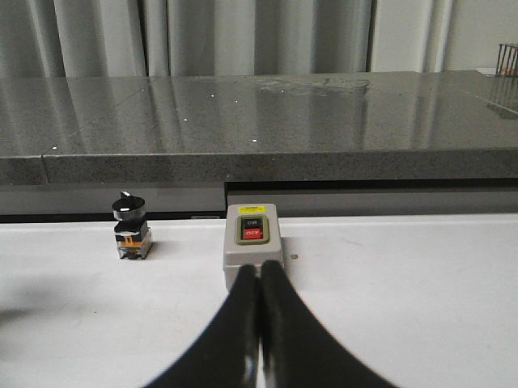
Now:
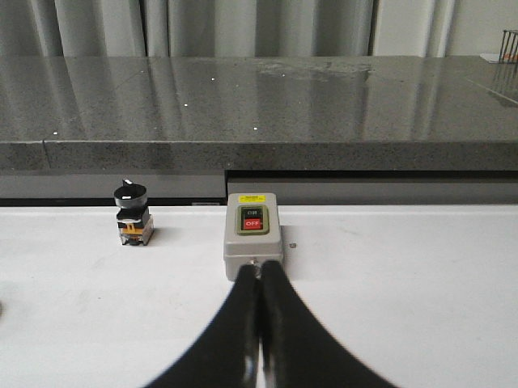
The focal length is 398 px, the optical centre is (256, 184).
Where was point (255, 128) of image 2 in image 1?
[254, 140]
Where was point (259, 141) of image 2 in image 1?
[258, 152]
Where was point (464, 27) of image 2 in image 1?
[461, 43]
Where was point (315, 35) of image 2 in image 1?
[313, 53]
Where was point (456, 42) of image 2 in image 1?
[452, 57]
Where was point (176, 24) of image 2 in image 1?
[176, 45]
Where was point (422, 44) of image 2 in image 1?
[419, 60]
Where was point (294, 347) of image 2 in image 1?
on the gripper
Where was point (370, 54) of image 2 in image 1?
[368, 70]
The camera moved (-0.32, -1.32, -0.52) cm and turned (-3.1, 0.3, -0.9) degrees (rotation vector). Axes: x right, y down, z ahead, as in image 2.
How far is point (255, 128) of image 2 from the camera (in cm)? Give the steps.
Same point in image 1: (254, 140)
Lens distortion: small
Corrected for the turn = (254, 140) rotated by (3.1, -0.3, 0.9) degrees = (253, 118)
Disparity in y = 118 - 128 = -10 px
Pixels from centre = 118 - 184 = -66 px
Depth = (focal length × move down - pixels from centre × move ahead) / disparity = (398 × (-1.32) - (-66) × (-0.52)) / (-10) = (-525.36 - 34.32) / (-10) = -559.68 / (-10) = 56.0 cm
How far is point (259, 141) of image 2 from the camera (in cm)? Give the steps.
Same point in image 1: (258, 152)
Lens distortion: small
Corrected for the turn = (258, 152) rotated by (3.1, -0.3, 0.9) degrees = (257, 130)
Disparity in y = 130 - 141 = -11 px
Pixels from centre = 130 - 184 = -54 px
Depth = (focal length × move down - pixels from centre × move ahead) / disparity = (398 × (-1.32) - (-54) × (-0.52)) / (-11) = (-525.36 - 28.08) / (-11) = -553.44 / (-11) = 50.3 cm
